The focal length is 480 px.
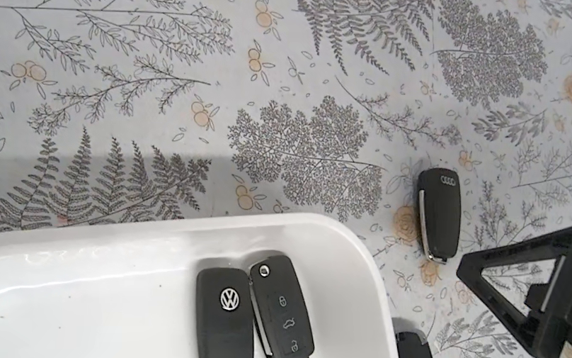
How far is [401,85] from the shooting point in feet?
1.430

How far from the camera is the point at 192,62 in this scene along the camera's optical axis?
0.331 m

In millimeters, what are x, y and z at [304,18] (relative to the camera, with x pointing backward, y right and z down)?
(-395, 10, -115)

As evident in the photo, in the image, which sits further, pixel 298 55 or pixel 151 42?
pixel 298 55

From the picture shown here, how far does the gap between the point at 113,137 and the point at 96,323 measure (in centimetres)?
10.7

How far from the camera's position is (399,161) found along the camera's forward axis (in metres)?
0.414

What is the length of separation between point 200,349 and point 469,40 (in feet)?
1.240

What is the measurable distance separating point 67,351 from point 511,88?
0.460 m

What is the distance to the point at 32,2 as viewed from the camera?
28.0 cm

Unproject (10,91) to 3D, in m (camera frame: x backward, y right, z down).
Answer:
(-0.259, -0.160, -0.048)

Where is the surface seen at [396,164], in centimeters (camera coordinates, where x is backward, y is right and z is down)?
(-41.1, 8.4, -0.9)

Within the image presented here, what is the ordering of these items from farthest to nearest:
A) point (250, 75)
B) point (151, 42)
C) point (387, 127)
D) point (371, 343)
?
point (387, 127), point (250, 75), point (151, 42), point (371, 343)

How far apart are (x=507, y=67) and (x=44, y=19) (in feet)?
1.399

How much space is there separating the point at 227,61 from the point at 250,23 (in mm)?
38

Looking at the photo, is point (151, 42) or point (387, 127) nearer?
point (151, 42)

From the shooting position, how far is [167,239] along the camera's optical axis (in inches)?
9.09

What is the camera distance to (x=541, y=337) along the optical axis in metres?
0.262

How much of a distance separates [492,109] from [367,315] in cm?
27.9

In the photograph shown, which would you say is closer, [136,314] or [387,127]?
[136,314]

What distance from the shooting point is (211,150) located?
0.322m

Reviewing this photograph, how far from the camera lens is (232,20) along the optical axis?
35.8cm

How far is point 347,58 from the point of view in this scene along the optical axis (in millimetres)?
410

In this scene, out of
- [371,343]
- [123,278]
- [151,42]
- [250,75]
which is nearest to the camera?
[123,278]
